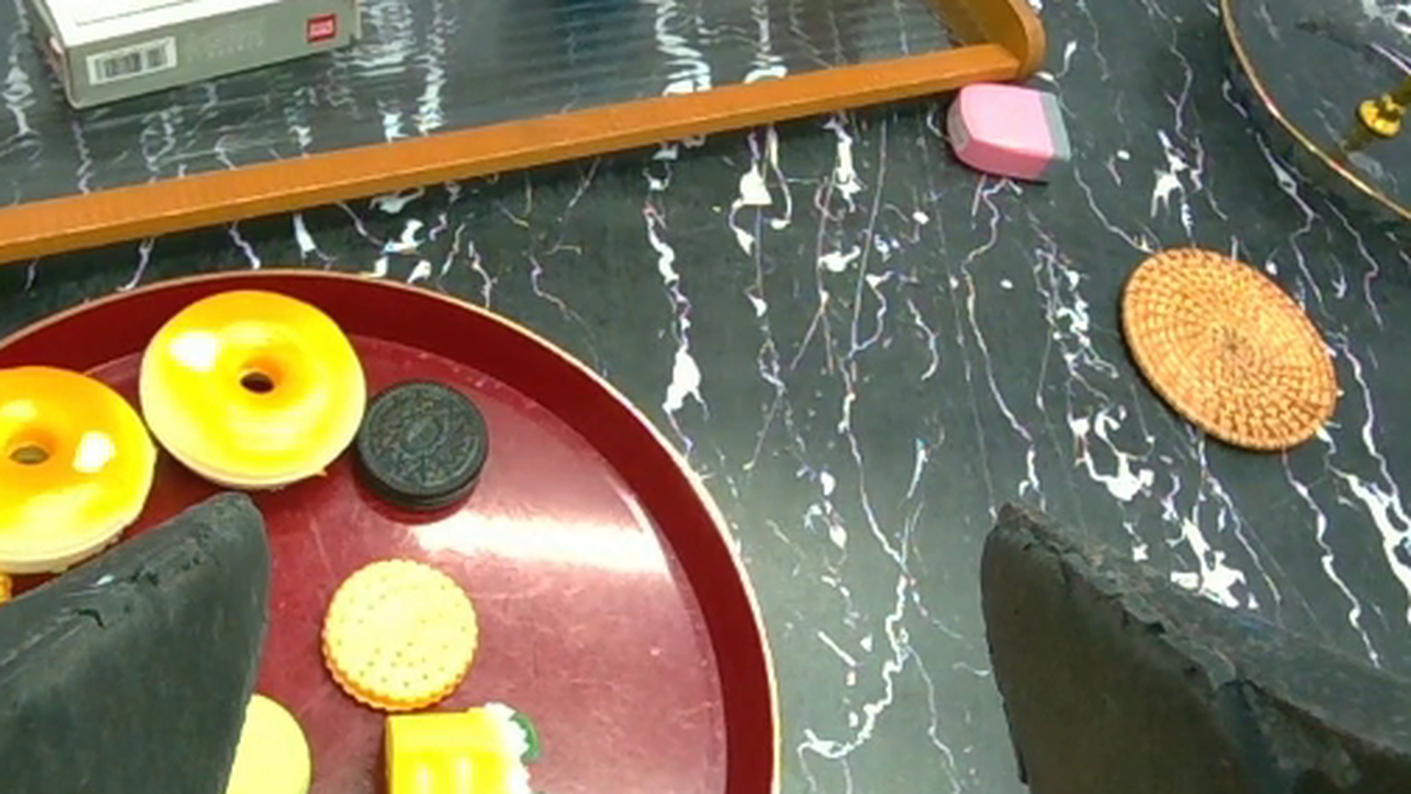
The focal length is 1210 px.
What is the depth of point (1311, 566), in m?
0.502
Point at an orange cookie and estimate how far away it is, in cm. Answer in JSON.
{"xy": [403, 630], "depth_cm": 38.1}
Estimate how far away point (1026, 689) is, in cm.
13.4
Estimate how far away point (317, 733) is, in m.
0.370
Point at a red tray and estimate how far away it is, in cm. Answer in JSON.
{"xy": [585, 546], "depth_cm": 42.3}
